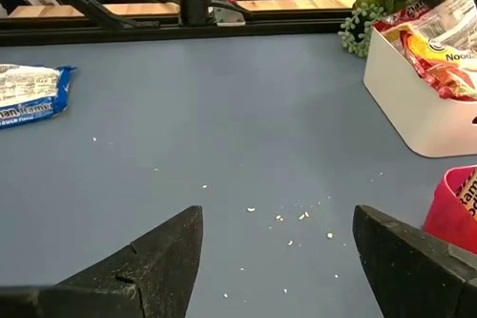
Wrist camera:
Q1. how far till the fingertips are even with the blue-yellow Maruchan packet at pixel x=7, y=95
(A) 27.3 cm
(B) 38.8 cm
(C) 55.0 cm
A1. A

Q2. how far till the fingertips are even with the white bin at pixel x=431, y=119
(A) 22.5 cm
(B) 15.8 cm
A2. A

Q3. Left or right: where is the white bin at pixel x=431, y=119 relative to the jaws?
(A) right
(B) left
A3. A

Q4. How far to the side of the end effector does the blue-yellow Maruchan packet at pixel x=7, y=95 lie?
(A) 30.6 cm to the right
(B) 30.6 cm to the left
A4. B

